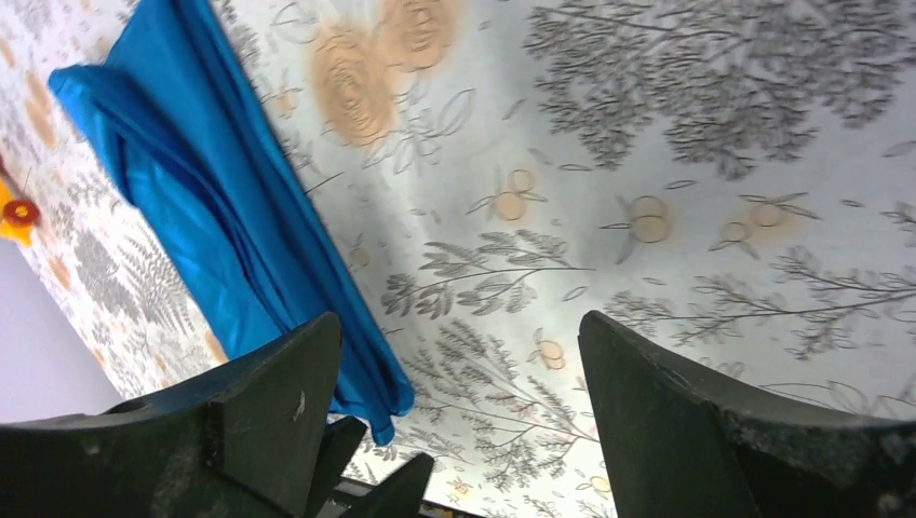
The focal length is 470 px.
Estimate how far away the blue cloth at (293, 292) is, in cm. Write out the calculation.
Actual size ≈ 25.5 cm
Edge pixels: (122, 33), (390, 438)
Apparent size = √((390 - 122)² + (438 - 33)²) = 486 px
Distance from the camera = focal length × actual size / apparent size = 470 × 25.5 / 486 = 24.7 cm
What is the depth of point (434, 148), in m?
0.17
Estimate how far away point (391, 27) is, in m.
0.16
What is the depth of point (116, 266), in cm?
43.6
